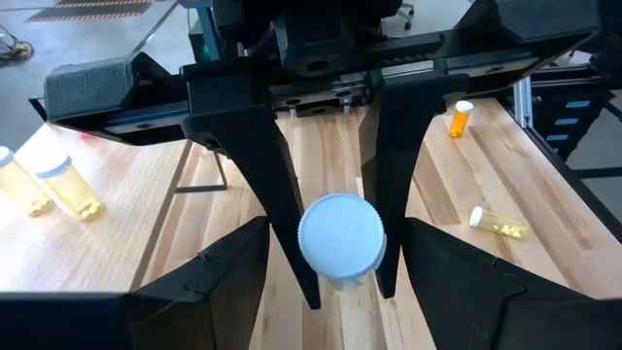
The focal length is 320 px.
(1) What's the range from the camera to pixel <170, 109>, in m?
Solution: 0.103 m from the camera.
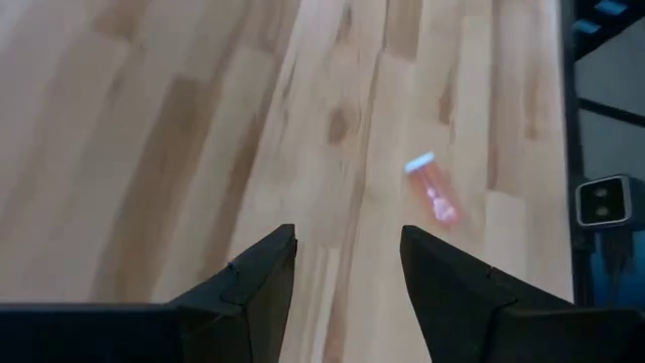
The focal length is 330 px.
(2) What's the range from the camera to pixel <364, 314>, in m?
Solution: 0.263 m from the camera.
